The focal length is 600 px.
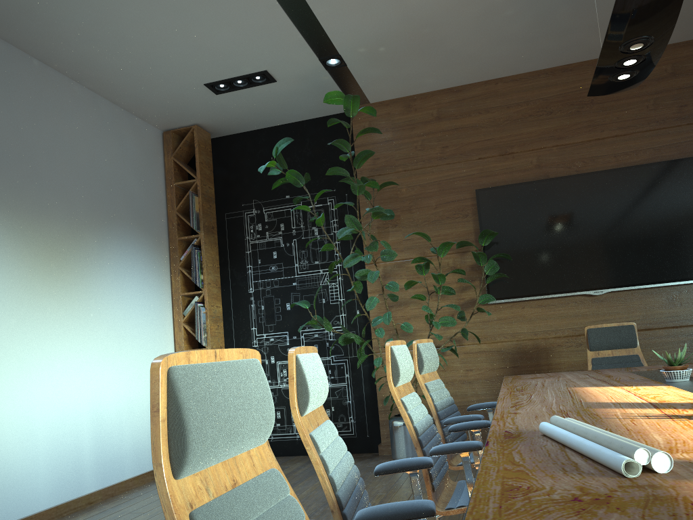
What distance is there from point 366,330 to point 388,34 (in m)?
2.93

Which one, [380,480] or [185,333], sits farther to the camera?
[185,333]

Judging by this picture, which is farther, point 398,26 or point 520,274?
point 520,274

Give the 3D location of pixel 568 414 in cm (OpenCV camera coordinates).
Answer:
(81, 46, 218)

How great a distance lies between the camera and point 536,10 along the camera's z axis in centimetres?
491

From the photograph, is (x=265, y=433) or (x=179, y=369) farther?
(x=265, y=433)

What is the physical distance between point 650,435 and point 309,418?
970 mm

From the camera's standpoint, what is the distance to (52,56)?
4.96 meters

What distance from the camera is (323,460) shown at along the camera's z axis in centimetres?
175

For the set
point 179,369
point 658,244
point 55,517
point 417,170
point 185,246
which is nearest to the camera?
point 179,369

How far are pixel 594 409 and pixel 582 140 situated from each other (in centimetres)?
432

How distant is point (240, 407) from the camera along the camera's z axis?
116cm

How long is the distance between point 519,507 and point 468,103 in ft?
18.7

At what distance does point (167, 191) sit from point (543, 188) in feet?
13.1

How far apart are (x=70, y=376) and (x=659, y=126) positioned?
576cm

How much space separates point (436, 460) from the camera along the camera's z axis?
108 inches

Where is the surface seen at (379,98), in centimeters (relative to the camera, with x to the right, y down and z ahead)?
(35, -201, 637)

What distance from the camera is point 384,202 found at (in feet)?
20.9

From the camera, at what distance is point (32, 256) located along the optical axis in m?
4.70

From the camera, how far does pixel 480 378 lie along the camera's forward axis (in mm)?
5952

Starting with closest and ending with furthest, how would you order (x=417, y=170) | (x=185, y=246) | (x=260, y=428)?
(x=260, y=428) → (x=417, y=170) → (x=185, y=246)

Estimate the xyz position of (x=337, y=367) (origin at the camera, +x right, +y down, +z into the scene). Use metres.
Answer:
(-0.10, 0.86, 6.46)

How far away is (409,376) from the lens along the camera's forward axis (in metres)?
2.90
